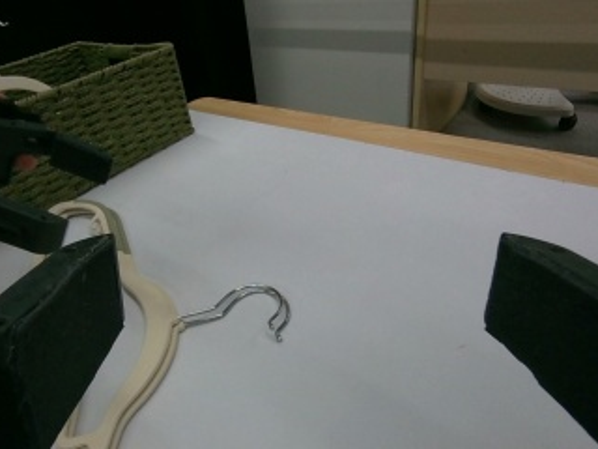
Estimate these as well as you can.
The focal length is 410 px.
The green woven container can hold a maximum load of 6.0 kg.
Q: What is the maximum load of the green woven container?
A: 6.0 kg
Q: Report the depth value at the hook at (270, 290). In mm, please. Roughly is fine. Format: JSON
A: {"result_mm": 311}
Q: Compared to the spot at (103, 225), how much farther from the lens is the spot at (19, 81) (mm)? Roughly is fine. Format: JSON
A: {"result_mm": 123}
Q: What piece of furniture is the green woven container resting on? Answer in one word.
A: Table
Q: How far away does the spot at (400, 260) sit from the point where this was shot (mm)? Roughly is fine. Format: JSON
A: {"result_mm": 325}
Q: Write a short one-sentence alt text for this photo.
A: Cream hangers lie on a white surface near a green woven basket, with dark gripper parts at the edges.
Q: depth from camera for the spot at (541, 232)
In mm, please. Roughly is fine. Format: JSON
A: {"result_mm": 333}
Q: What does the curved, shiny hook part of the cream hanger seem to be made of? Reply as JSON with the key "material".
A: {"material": "metal"}
